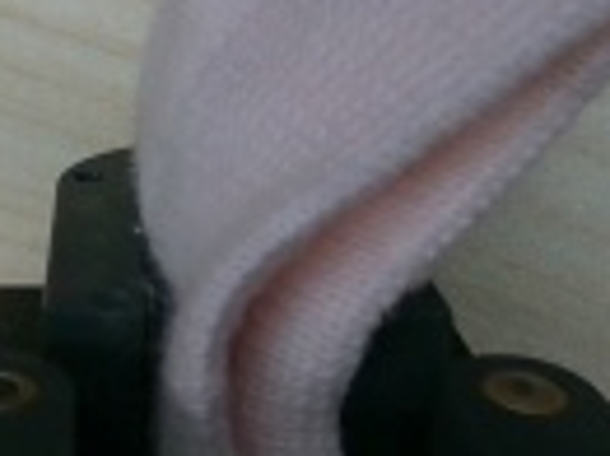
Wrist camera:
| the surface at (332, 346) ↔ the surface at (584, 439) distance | 1.8 centimetres |
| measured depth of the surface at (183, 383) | 7.6 centimetres |
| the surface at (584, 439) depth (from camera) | 7.3 centimetres |
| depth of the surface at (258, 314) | 7.5 centimetres |
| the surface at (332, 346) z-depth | 7.4 centimetres |
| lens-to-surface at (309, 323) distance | 7.4 centimetres |
